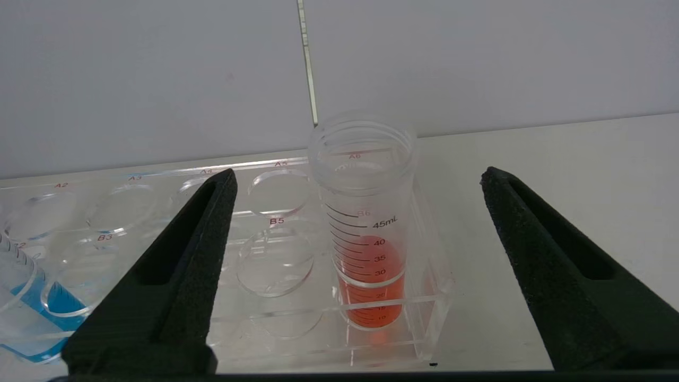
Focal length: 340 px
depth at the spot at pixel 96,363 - 2 inches
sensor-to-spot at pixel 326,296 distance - 8 inches
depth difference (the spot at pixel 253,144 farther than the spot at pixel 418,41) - 2 inches
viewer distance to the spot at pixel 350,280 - 5 inches
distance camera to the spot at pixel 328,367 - 7 inches
